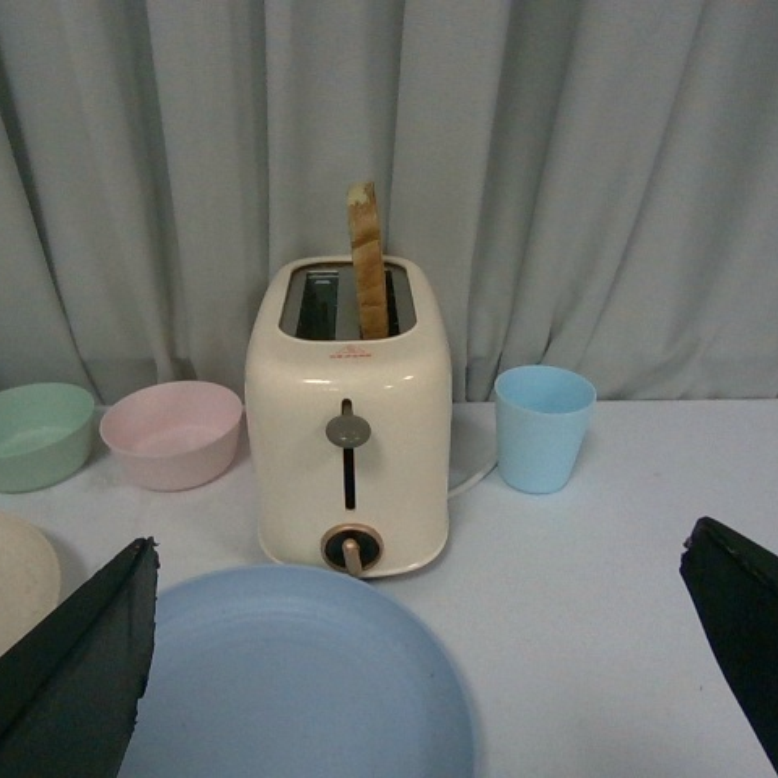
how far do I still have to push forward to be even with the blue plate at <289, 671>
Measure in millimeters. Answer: 165
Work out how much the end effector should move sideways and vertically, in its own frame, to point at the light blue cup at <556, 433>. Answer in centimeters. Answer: 14.7 to the right, then 18.9 down
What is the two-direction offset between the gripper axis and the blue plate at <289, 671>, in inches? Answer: 1.6 to the left, then 9.9 down
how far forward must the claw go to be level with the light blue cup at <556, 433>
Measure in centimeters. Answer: 31.9
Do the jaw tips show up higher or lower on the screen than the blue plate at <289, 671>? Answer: higher
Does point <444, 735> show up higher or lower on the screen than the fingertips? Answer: lower
